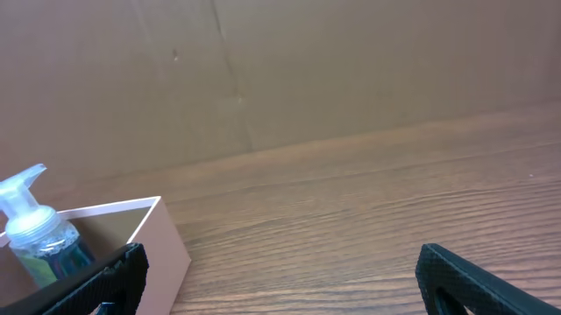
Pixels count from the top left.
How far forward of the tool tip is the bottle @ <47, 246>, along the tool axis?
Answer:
Looks like 0.148 meters.
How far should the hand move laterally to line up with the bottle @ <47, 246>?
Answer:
It comes to 0.234 meters to the left.
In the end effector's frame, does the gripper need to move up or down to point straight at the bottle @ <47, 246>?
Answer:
Go down.
